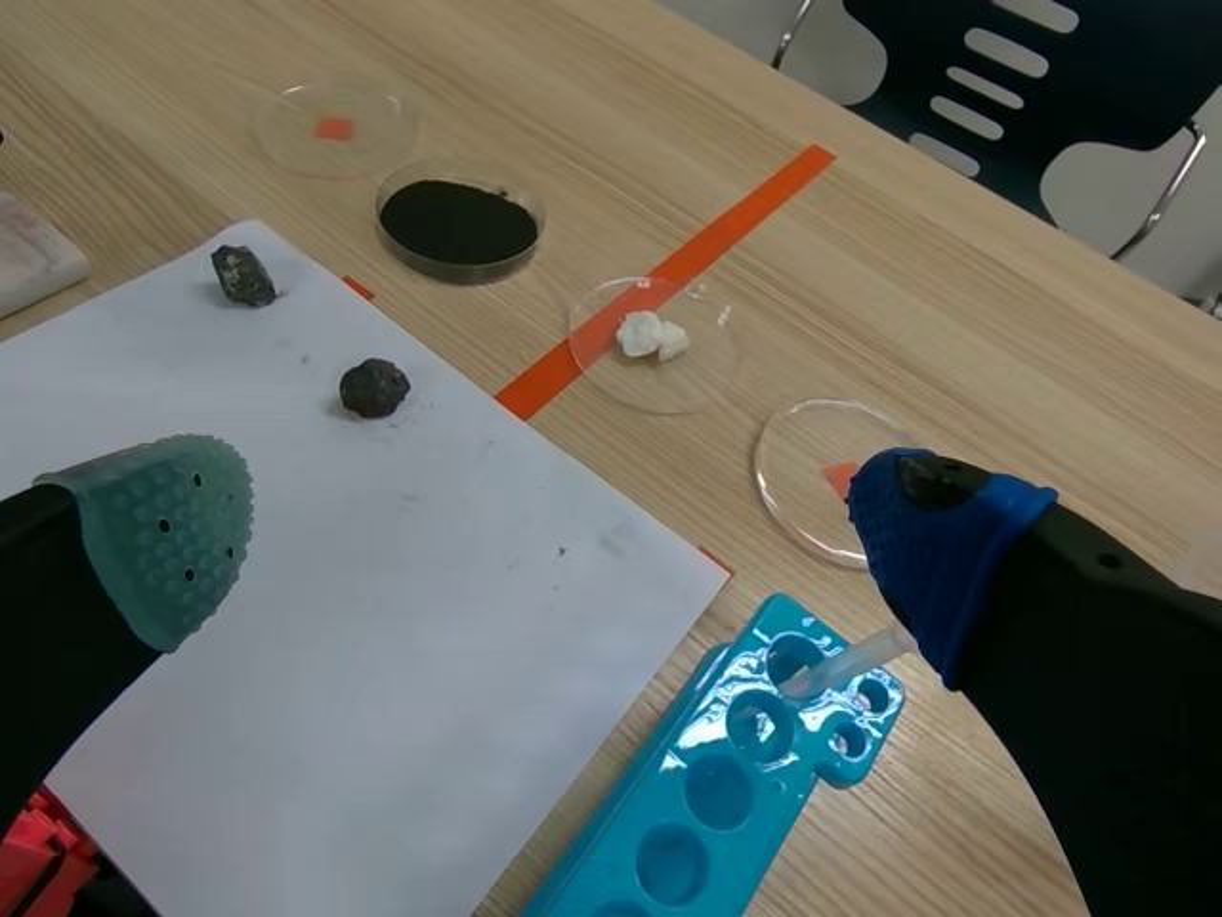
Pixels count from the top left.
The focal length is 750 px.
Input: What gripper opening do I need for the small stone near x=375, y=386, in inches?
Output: Width-wise, the small stone near x=375, y=386 comes in at 1.0in.
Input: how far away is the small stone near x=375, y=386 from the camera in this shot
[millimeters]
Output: The small stone near x=375, y=386 lies at roughly 310mm from the camera.
